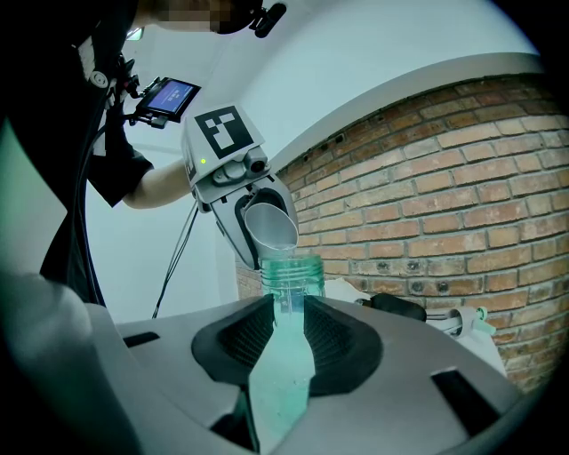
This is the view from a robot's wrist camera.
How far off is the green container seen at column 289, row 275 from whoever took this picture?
roughly 11.0 centimetres
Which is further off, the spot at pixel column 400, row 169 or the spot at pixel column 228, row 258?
the spot at pixel column 228, row 258
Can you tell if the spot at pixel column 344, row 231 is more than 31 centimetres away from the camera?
yes
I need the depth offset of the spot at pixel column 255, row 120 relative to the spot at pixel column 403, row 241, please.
roughly 46.9 centimetres
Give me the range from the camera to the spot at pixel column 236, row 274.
roughly 133.6 centimetres
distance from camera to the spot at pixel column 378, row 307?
roughly 30.2 centimetres
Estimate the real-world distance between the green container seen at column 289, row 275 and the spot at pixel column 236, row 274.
roughly 140.8 centimetres
